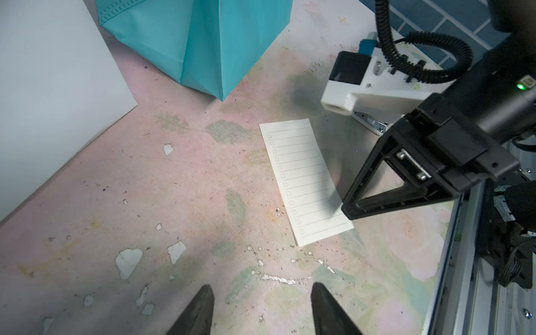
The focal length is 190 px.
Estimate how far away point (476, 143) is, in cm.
11.6
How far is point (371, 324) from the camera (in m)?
0.18
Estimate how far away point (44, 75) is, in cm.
12.4
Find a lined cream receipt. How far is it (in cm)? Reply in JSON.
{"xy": [311, 199], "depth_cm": 20.8}
